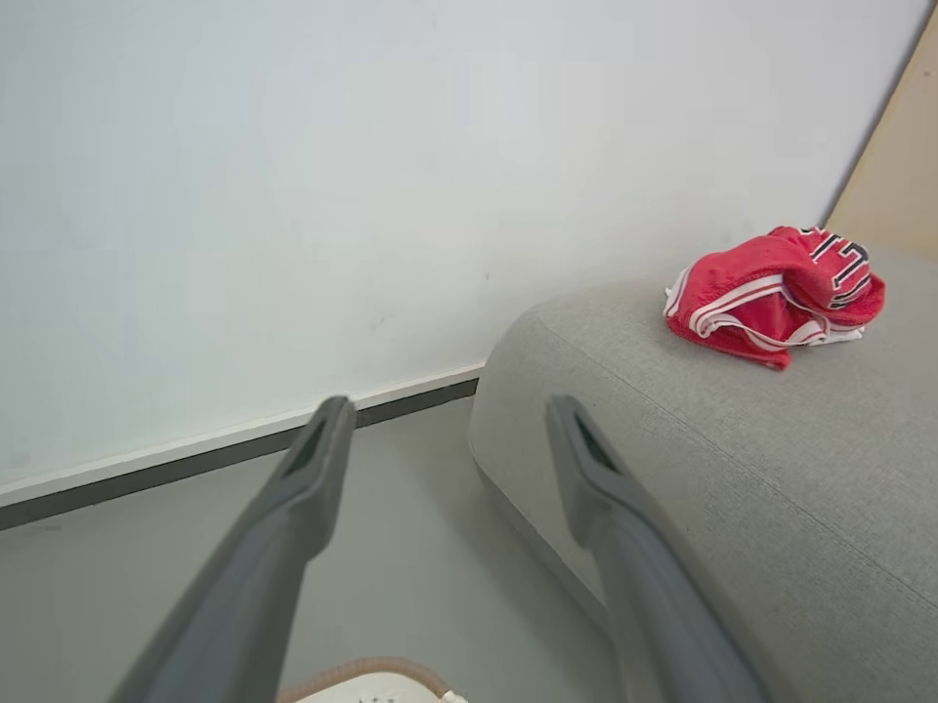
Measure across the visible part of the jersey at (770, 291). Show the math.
Real size ≈ 11.3 cm
Edge pixels: (749, 240), (793, 346)
Apparent size = √((793 - 749)² + (346 - 240)²) = 115 px
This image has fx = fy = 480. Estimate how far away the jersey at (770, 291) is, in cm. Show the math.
Distance from the camera = focal length × real size / apparent size = 480 × 11.3 / 115 = 47.2 cm
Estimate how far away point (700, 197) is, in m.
1.01
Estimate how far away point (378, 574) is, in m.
0.62
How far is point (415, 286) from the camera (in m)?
0.75
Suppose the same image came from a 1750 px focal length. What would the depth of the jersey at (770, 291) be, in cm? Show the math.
Distance from the camera = focal length × real size / apparent size = 1750 × 11.3 / 115 = 172.0 cm
